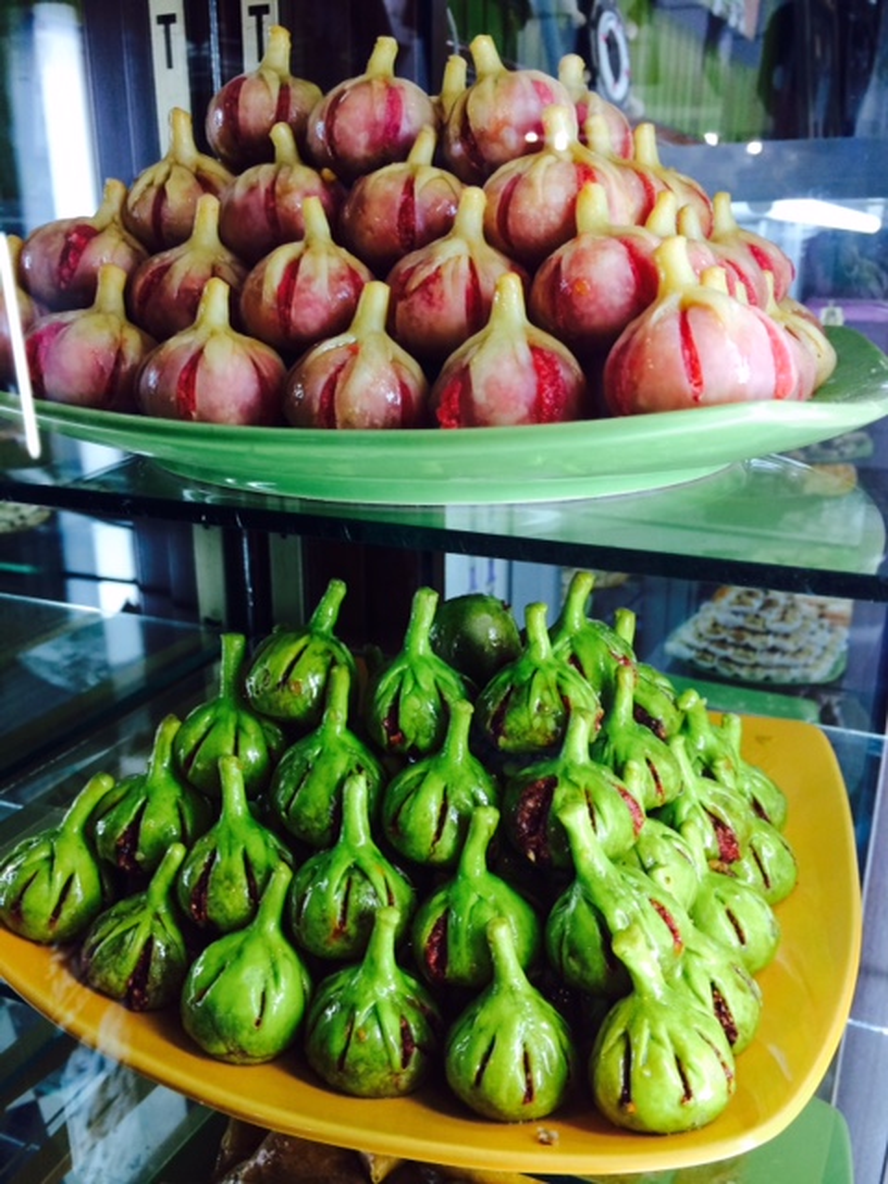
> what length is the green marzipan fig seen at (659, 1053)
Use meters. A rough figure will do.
Somewhere around 0.06 meters.
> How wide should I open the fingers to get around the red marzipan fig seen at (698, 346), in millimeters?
46 millimeters wide.
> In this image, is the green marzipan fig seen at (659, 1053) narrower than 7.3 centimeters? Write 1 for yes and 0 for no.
1
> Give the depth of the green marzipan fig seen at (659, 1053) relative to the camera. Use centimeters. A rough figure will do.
Approximately 47 centimeters.
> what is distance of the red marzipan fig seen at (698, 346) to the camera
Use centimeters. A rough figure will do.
43 centimeters.
